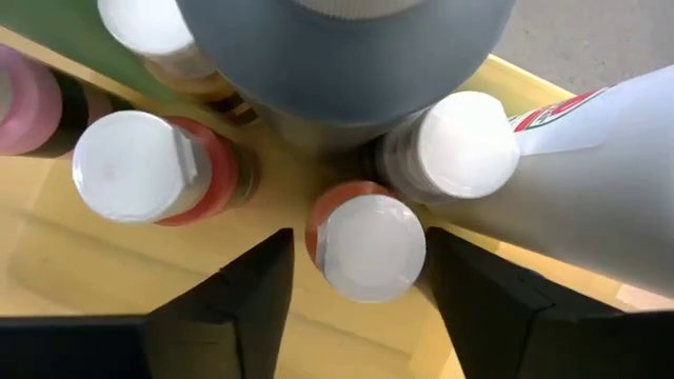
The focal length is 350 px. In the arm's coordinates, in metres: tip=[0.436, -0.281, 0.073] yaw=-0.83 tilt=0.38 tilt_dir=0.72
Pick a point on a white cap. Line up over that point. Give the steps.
White cap: pixel (369, 247)
Spot straight below the gripper: (368, 244)
Offset right in the image ≈ -0.004 m
Offset up in the image ≈ 0.003 m
Image right, in the arm's axes = (cos(yaw), sin(yaw)) = (cos(-0.83), sin(-0.83)) = (0.675, -0.738)
Image up, in the arm's axes = (-sin(yaw), cos(yaw)) = (0.738, 0.675)
Move = offset right × image right + offset up × image up = -0.004 × (0.675, -0.738) + 0.003 × (0.738, 0.675) = (0.000, 0.005) m
New position = tip + move = (0.436, -0.281) + (0.000, 0.005) = (0.436, -0.276) m
Length of the move = √(0.000² + 0.005²) = 0.005 m
Lined up before the move (within 0.02 m)? 0.005 < 0.02, so yes
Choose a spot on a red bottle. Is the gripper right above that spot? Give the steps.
Red bottle: pixel (138, 170)
Spot straight below the gripper: (368, 244)
Offset right in the image ≈ -0.056 m
Offset up in the image ≈ 0.022 m
Image right, in the arm's axes = (cos(yaw), sin(yaw)) = (cos(-0.83), sin(-0.83)) = (0.675, -0.738)
Image up, in the arm's axes = (-sin(yaw), cos(yaw)) = (0.738, 0.675)
Move = offset right × image right + offset up × image up = -0.056 × (0.675, -0.738) + 0.022 × (0.738, 0.675) = (-0.022, 0.056) m
New position = tip + move = (0.436, -0.281) + (-0.022, 0.056) = (0.414, -0.225) m
Length of the move = √((-0.022)² + 0.056²) = 0.060 m
Lined up (within 0.02 m)? 0.060 ≥ 0.02, so no
